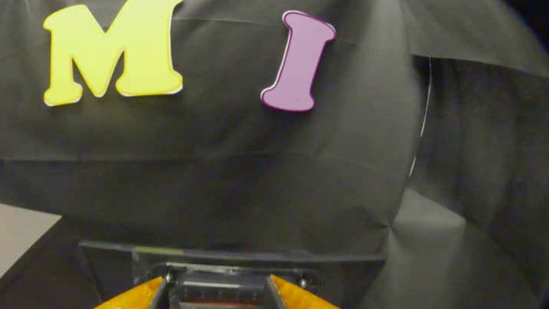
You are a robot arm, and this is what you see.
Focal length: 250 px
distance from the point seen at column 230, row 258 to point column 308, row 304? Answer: 12.3 centimetres
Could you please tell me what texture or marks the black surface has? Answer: The black surface has visible creases and fold lines.
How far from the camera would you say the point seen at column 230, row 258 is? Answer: 20.7 centimetres
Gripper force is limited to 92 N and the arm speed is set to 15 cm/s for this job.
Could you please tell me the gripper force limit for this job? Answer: 92 N
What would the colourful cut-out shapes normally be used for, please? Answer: Spelling words or learning letters
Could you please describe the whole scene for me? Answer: Two colourful letters, a yellow M and a purple I, lie on a creased black sheet-like surface. At the bottom, orange gripper fingers and a dark mechanical part reach into view. A pale patch shows at the left edge.
